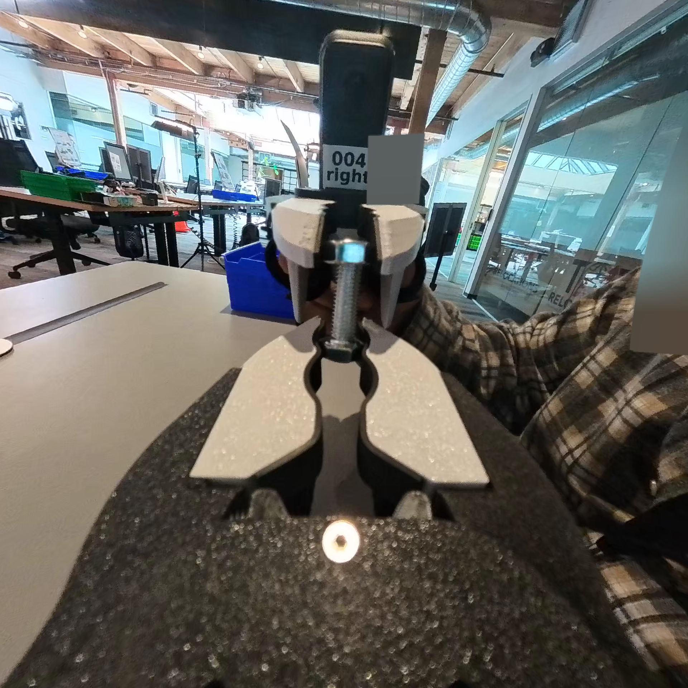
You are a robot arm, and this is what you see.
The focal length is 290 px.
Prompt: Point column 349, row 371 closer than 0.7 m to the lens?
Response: Yes

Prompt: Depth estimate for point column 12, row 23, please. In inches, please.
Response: 188.0 in

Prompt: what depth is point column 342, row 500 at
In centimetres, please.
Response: 23.0 cm

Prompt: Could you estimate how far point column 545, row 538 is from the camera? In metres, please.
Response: 0.054 m

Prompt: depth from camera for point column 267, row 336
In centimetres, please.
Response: 47.4 cm

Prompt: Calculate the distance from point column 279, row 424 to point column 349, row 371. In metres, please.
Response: 0.338 m

